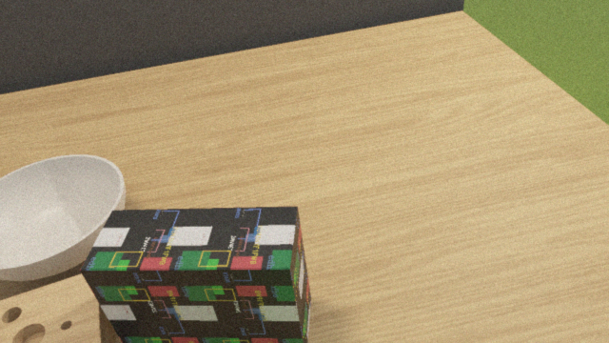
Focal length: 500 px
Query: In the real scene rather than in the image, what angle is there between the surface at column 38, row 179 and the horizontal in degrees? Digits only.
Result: 68
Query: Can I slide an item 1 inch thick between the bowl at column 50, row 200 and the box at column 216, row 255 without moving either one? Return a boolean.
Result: true
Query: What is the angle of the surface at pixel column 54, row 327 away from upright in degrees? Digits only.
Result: 90
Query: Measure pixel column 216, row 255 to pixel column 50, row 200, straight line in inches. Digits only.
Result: 11
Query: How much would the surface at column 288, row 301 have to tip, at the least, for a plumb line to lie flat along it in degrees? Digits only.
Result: 0
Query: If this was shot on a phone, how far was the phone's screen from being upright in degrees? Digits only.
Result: 39
